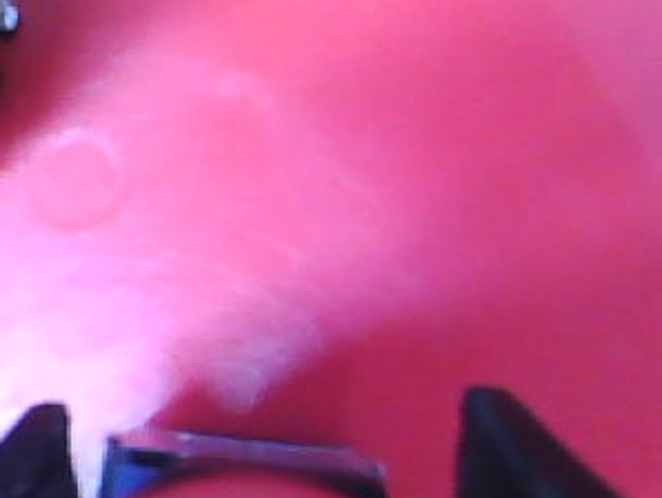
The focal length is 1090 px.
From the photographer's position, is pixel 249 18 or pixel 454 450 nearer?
pixel 454 450

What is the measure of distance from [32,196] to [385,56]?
5.9cm

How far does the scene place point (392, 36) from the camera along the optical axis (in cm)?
17.0

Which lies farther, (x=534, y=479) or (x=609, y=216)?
(x=609, y=216)

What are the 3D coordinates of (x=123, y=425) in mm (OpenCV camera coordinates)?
(-20, 17, 105)

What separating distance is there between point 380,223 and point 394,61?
0.025 meters

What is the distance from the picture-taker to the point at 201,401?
166mm

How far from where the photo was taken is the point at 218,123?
169 mm

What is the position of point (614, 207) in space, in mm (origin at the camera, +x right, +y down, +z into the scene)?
(43, -6, 169)

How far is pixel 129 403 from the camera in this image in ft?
0.544

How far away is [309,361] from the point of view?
16.6 centimetres

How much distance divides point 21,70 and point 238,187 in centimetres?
3.9

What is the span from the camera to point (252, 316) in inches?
6.57

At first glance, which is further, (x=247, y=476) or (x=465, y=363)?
(x=465, y=363)

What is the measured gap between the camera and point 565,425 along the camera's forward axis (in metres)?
0.166

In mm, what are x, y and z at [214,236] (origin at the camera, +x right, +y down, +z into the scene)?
(-18, -2, 168)

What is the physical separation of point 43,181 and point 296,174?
40 millimetres

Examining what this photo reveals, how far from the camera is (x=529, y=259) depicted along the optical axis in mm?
168

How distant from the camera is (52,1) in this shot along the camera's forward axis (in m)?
0.170
